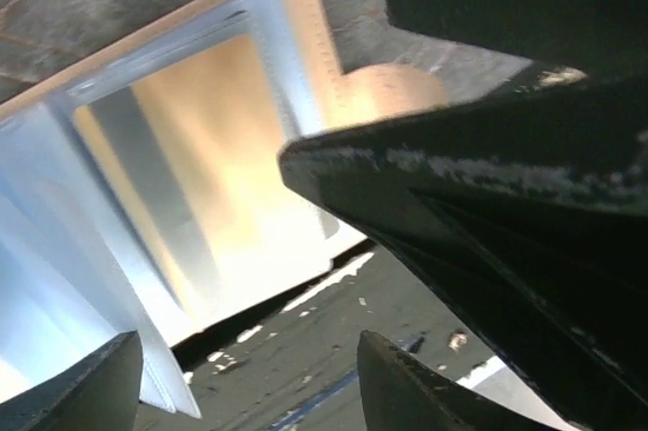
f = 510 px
Input: How far in the gripper's pointing direction does the beige card holder at pixel (x=384, y=91) lie beyond the fingertips?
Output: 0.085 metres
Input: Work out how far left or right the beige card holder at pixel (x=384, y=91) is from the claw.
Output: 0.048 metres to the right
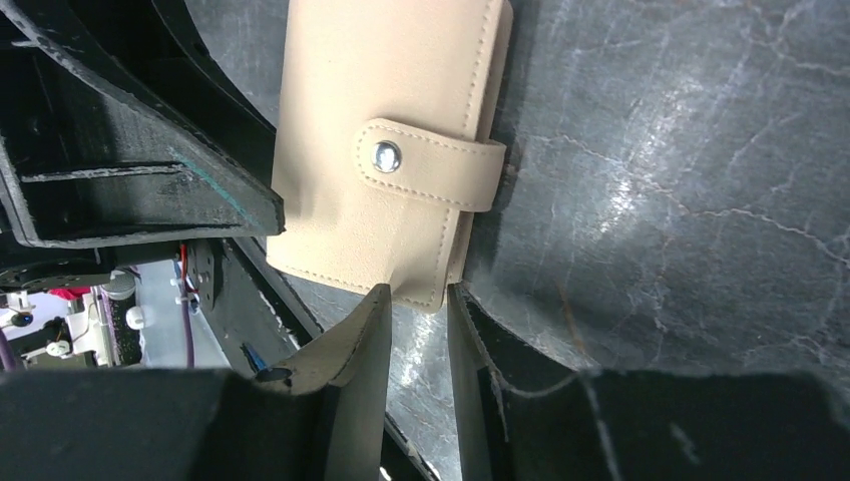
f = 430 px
Input: How far in the gripper's pointing direction does the beige leather-look card holder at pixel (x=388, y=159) lie beyond the fingertips?
Output: 0.023 metres
Input: Work out how far left or right the beige leather-look card holder is from the claw.
Output: 0.010 metres to the left
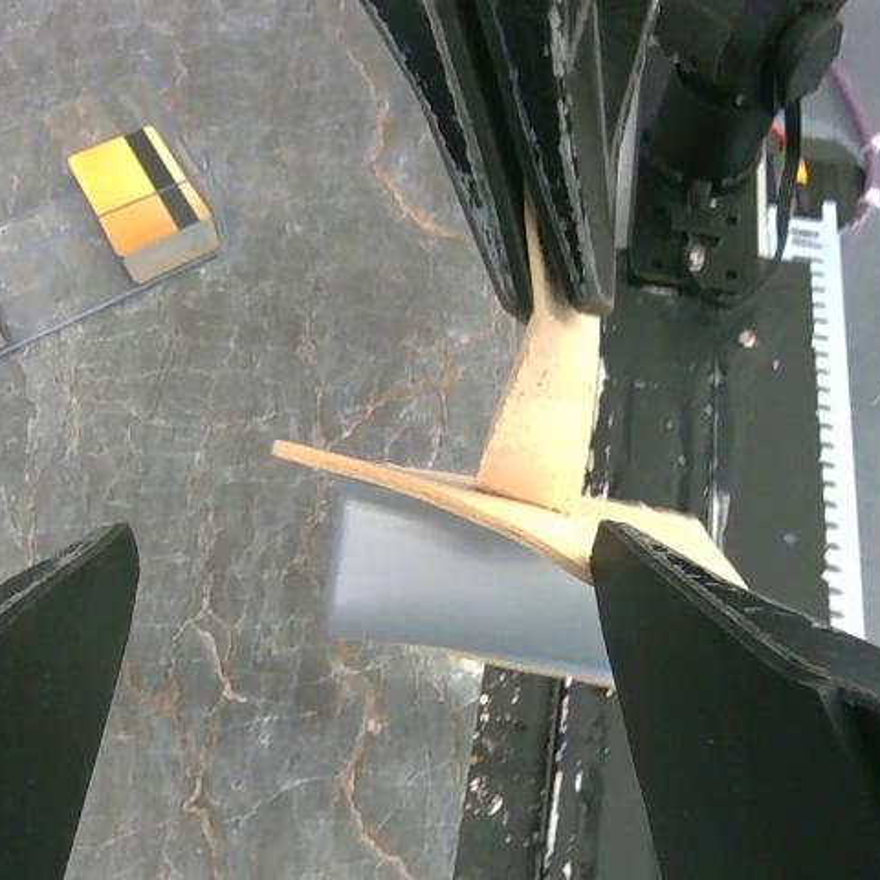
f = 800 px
Input: How far in the gripper's pointing direction does the gold credit card lie beyond the fingertips?
Output: 0.304 metres
Input: Work out how far left or right the gold credit card is from the claw.
Output: 0.123 metres to the left
